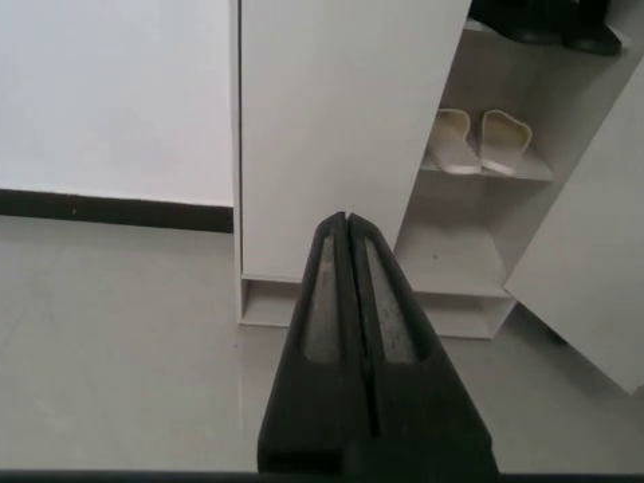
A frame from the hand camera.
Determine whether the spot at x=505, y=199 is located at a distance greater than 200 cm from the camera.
no

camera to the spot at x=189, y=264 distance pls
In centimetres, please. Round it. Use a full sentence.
The spot at x=189, y=264 lies at roughly 96 cm from the camera.

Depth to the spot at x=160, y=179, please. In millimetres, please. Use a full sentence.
The estimated depth of the spot at x=160, y=179 from the camera is 945 mm.

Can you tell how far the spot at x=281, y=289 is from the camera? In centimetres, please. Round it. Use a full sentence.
The spot at x=281, y=289 has a depth from the camera of 90 cm.

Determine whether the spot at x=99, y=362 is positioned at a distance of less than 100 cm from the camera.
yes

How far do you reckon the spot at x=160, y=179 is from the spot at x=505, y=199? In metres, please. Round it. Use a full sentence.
The spot at x=160, y=179 and the spot at x=505, y=199 sit about 0.71 m from each other.

